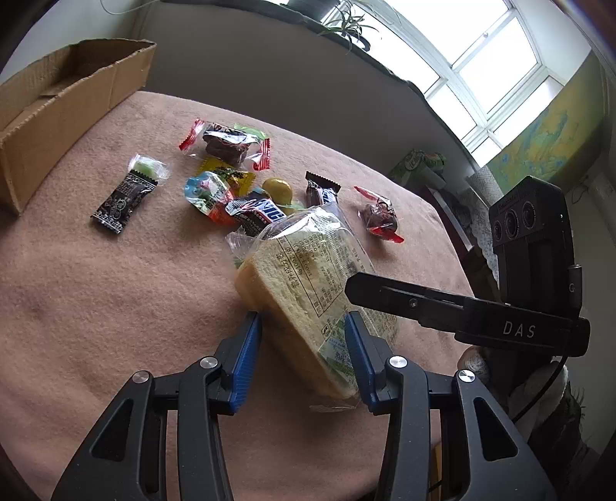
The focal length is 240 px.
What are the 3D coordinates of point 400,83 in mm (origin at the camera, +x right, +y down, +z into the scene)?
(323, -581, 590)

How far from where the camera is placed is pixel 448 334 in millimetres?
250

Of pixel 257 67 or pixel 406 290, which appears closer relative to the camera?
pixel 406 290

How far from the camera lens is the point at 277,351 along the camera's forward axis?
0.137 metres

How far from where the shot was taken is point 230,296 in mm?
142

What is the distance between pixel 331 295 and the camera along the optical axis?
0.128 m

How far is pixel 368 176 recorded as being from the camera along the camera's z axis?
1.187ft

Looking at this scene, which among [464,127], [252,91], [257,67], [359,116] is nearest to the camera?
[257,67]

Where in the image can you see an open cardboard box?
(50, 108)

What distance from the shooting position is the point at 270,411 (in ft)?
0.374

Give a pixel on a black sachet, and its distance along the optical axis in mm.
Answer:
(123,196), 124 mm

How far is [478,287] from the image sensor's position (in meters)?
1.077

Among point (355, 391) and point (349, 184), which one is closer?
point (355, 391)

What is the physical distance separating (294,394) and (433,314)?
0.093m

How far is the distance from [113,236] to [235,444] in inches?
5.69

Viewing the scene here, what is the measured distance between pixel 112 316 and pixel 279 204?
0.490ft

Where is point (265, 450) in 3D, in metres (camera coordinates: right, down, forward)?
(-0.022, 0.108, 0.098)

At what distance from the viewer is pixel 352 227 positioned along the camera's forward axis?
25.7cm

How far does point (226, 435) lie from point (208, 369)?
0.060m
